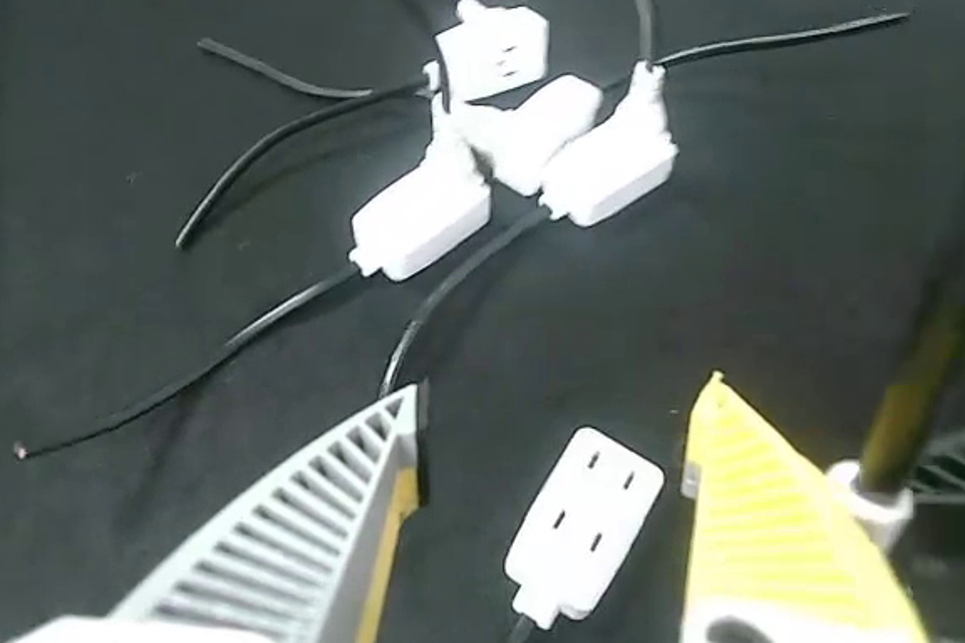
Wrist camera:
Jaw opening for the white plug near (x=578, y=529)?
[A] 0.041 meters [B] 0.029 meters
B
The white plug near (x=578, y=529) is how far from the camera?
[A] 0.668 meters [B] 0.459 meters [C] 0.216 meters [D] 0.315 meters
C
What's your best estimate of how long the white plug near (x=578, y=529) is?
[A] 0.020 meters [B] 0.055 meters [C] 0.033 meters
B
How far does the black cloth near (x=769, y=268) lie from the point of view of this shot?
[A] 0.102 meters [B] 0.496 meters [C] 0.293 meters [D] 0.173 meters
C
